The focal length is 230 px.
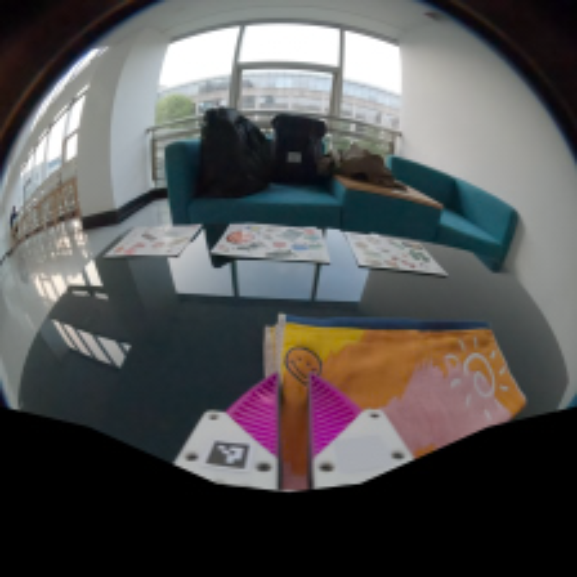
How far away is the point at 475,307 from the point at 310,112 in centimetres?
287.3

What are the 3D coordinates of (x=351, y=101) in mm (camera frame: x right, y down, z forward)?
(778, -2310, 1971)

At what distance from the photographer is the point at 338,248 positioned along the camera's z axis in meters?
0.43

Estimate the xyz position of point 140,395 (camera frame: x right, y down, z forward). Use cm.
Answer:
(-14.5, 10.5, 16.4)

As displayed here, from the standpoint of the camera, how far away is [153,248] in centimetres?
39.5

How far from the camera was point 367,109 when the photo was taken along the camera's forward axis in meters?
2.01

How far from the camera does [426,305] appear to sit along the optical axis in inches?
11.98

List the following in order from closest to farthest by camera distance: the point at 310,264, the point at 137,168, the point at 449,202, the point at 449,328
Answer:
the point at 449,328
the point at 310,264
the point at 449,202
the point at 137,168

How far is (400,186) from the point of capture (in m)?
0.83

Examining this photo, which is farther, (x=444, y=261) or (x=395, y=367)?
(x=444, y=261)

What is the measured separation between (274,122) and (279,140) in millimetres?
147

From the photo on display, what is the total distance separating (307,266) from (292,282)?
52 millimetres

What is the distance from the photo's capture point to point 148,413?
152 mm

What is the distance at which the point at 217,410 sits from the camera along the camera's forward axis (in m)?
0.17

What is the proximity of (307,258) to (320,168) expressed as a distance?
788mm

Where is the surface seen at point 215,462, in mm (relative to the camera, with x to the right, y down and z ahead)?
(-28, 66, 62)

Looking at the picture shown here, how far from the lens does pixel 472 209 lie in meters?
1.06

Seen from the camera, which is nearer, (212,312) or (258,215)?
(212,312)

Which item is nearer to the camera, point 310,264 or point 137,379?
point 137,379

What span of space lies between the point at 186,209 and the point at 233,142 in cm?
31.7

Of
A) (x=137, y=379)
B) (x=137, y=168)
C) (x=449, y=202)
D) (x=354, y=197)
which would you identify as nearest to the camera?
(x=137, y=379)

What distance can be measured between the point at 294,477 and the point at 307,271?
0.942 ft

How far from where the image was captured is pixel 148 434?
135 mm
